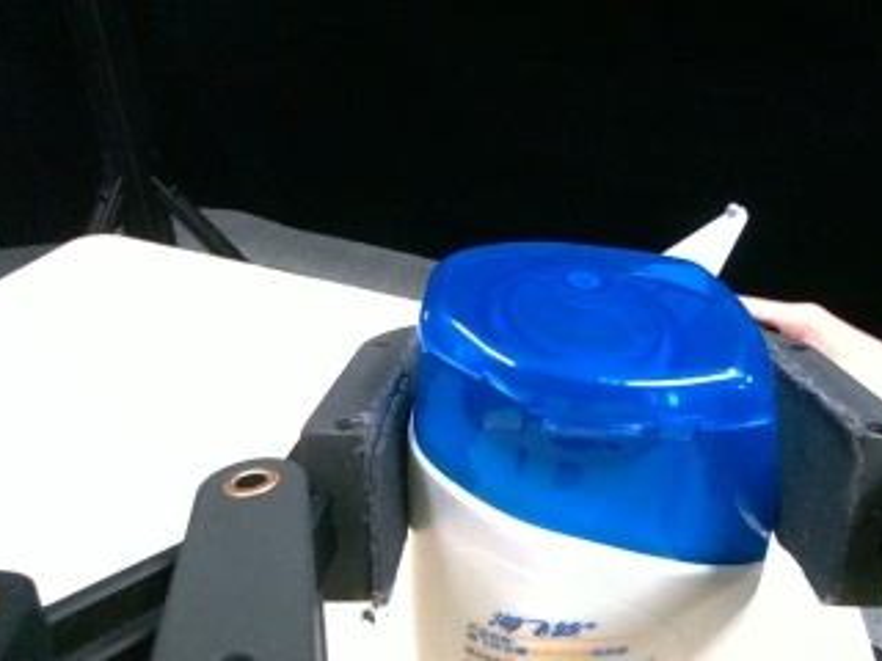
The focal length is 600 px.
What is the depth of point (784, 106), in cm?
116.2
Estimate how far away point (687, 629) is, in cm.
8.2
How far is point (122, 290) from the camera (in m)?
0.440
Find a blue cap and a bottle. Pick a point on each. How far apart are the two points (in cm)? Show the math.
Blue cap: pixel (596, 403), depth ≈ 7.2 cm
Bottle: pixel (591, 466), depth ≈ 7.2 cm
Difference across the image ≈ 0.8 cm
Depth difference = 7.2 - 7.2 = 0.0 cm
Distance = √(difference across the image² + depth difference²) = √(0.8² + 0.0²) = 0.8 cm
